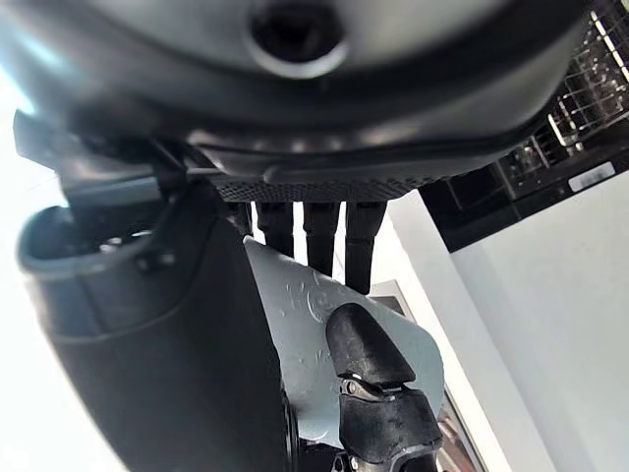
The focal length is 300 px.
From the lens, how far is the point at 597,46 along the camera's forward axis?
0.363 m

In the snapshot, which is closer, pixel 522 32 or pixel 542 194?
pixel 522 32

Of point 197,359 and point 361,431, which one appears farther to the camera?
point 361,431

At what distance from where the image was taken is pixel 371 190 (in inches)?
3.25

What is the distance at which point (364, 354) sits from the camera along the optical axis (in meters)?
0.090

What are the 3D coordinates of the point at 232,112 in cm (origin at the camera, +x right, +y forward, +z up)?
(-1.2, 4.6, 2.1)

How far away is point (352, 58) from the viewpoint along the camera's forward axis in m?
0.042

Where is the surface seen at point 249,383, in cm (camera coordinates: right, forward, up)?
(-1.4, 6.4, -2.9)

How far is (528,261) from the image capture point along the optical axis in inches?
12.71

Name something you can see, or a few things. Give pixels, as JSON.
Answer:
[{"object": "cup", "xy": [316, 329]}]

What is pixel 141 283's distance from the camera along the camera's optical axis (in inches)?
1.80

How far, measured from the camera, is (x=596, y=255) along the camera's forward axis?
33.1 cm

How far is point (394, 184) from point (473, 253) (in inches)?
11.48

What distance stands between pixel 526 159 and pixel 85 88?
428 millimetres

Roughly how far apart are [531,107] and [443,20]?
0.084ft

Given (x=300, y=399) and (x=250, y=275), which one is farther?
(x=300, y=399)

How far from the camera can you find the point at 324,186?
7.9 cm

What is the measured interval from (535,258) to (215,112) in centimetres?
38.1
